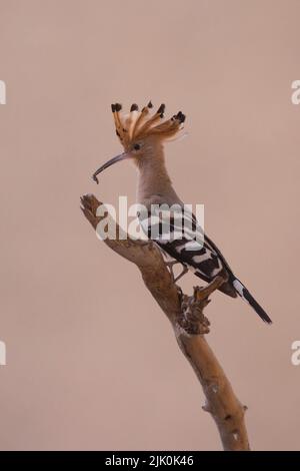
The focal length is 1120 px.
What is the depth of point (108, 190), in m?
1.525
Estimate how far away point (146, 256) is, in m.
1.020
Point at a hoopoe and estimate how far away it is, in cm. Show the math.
Position in the image: (163, 193)
Opposite edges: (119, 103), (267, 322)
Size in the image = sqrt((267 - 119)**2 + (322 - 103)**2) = 264 px
True size ~ 27.0 cm
Depth = focal length * true size / size in the image = 1120 * 27.0 / 264 = 114.5 cm
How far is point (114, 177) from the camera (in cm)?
153.5
